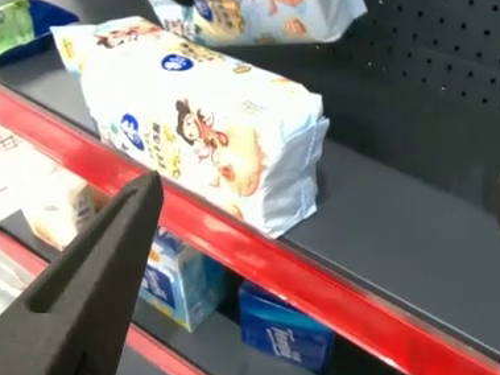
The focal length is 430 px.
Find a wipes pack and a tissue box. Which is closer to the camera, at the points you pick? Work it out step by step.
Wipes pack: pixel (217, 122), depth ≈ 29.2 cm
Tissue box: pixel (281, 332), depth ≈ 64.3 cm
Comparison: 29.2 < 64.3
Closer to the camera: wipes pack
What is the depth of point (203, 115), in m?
0.297
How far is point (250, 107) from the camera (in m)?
0.284
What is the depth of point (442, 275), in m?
0.328
